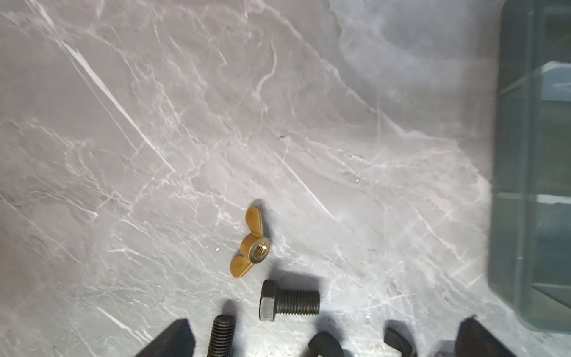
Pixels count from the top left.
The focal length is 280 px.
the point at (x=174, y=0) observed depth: 9 in
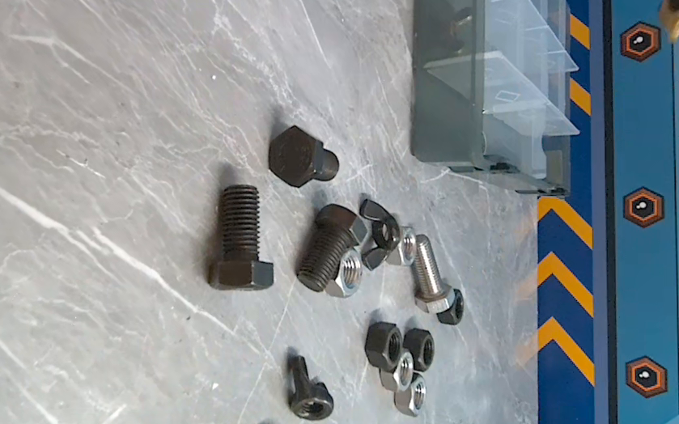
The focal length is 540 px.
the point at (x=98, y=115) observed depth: 7 in
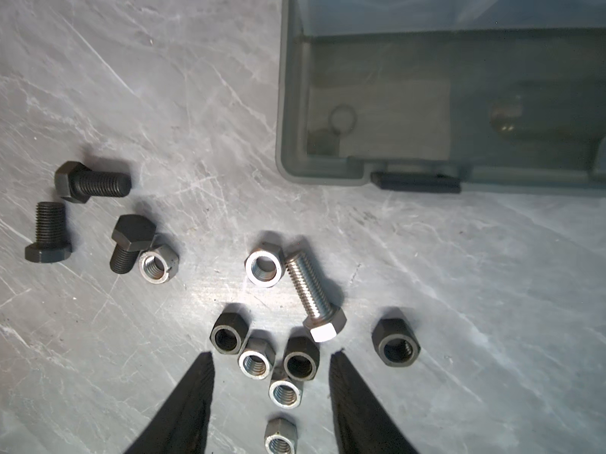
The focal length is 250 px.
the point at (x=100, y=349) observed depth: 8 in
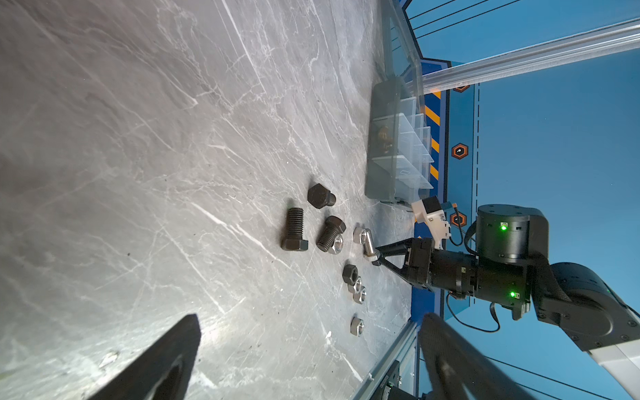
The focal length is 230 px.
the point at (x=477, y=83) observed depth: 28 in
